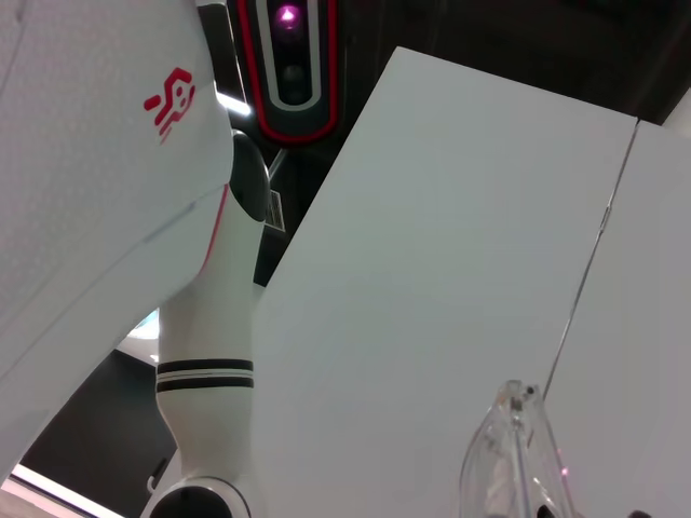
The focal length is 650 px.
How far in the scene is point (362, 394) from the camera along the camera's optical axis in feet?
2.465

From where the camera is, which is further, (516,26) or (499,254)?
(516,26)

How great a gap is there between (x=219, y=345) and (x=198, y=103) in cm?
19.4

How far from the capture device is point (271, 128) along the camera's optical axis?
32.5 centimetres

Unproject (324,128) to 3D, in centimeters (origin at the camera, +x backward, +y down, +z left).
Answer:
(-32.7, -6.6, 1.4)

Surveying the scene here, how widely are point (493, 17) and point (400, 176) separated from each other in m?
2.087

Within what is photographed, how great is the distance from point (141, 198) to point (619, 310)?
0.659 meters

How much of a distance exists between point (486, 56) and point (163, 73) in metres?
2.813

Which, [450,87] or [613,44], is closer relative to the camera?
[450,87]

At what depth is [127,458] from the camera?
258.7 cm

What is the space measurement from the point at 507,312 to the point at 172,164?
57.1cm

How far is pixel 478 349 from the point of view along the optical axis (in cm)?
77.5

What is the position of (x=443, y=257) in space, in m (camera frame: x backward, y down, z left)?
(-0.822, -0.004, -0.114)

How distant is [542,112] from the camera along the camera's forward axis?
91.2 cm

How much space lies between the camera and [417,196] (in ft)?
2.809

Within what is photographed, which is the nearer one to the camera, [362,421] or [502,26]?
[362,421]

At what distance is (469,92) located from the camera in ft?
3.037

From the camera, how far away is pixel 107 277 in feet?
0.986

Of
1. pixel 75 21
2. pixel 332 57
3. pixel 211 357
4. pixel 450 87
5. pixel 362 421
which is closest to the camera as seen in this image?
pixel 75 21

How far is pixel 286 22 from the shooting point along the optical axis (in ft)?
0.881

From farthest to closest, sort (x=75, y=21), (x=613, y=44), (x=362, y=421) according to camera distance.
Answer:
1. (x=613, y=44)
2. (x=362, y=421)
3. (x=75, y=21)

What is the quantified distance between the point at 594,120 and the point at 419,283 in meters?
0.347

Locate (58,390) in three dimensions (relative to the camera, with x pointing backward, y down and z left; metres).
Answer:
(-0.305, 0.060, 0.136)
